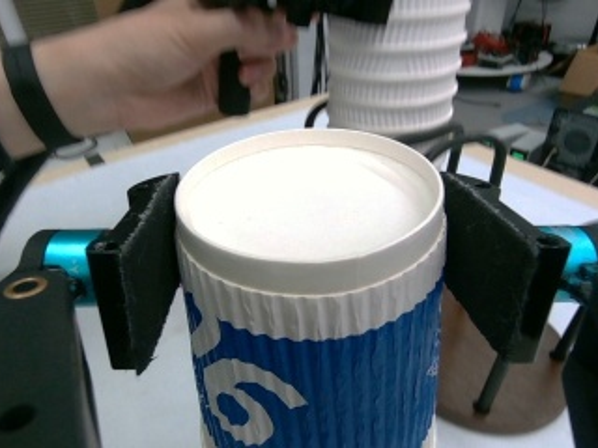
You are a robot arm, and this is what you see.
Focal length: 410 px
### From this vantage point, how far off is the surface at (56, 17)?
It's roughly 197.2 centimeters from the lens.

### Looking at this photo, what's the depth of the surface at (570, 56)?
Roughly 266.3 centimeters from the viewpoint.

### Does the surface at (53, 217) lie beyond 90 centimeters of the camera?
no

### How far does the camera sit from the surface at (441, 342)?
25.6 centimeters from the camera.

